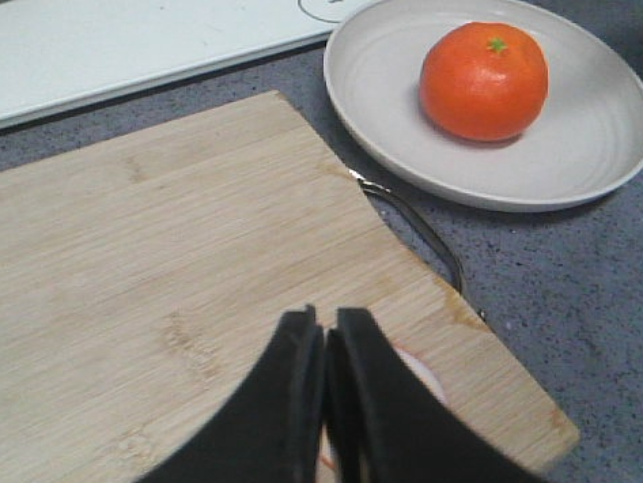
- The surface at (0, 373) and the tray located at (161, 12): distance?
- 270 mm
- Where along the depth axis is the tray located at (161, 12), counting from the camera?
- 437 mm
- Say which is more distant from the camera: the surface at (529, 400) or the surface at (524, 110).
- the surface at (524, 110)
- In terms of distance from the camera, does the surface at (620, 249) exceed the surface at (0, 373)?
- yes
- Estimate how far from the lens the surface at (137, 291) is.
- 287 mm
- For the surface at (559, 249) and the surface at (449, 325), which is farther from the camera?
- the surface at (559, 249)
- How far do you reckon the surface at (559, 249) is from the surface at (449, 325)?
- 95 mm
